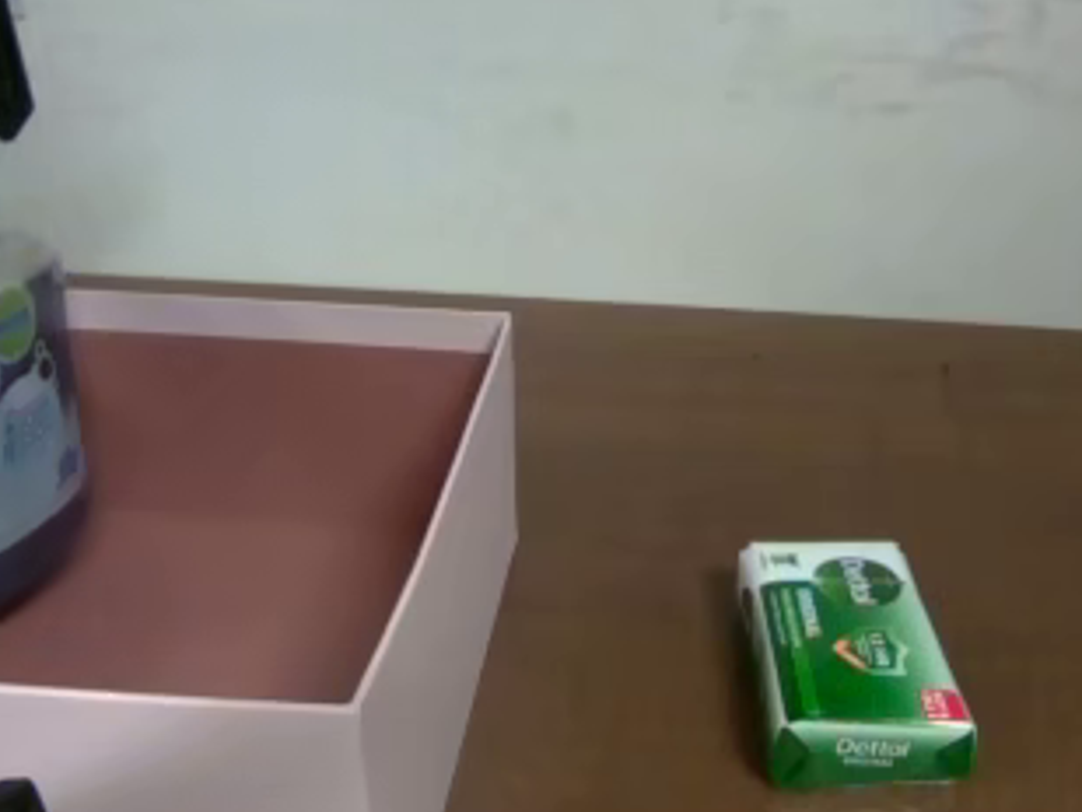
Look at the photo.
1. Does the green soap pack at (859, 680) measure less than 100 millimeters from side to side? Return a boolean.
True
